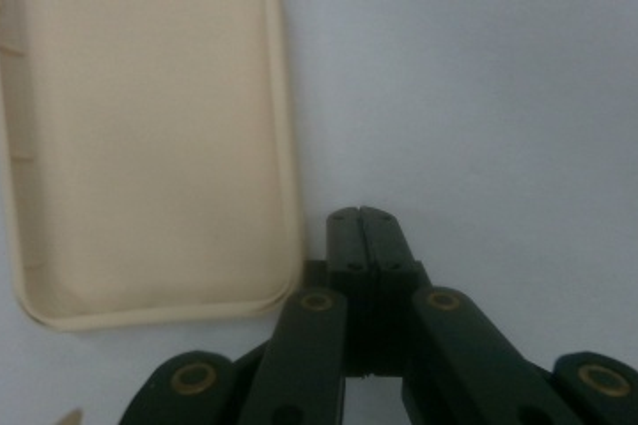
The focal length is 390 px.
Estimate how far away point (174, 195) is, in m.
0.11
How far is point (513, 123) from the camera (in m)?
0.11
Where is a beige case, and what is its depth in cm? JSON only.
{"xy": [146, 142], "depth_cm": 11.5}
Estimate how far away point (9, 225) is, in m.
0.12
